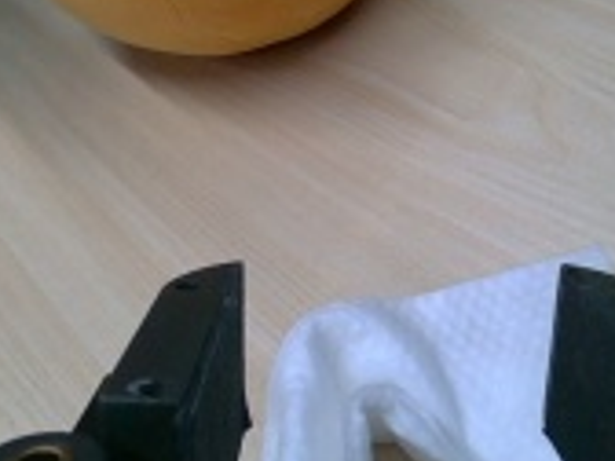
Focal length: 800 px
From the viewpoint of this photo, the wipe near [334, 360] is 16.8 centimeters away.
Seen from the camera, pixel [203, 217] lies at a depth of 23.9 centimeters.
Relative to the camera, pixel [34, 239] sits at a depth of 25.5 centimeters.
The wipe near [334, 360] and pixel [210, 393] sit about 8.9 centimeters from each other.
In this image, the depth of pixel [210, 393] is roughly 8.1 centimeters.
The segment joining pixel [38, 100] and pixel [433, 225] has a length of 17.5 centimeters.
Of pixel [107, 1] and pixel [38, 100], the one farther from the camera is pixel [38, 100].
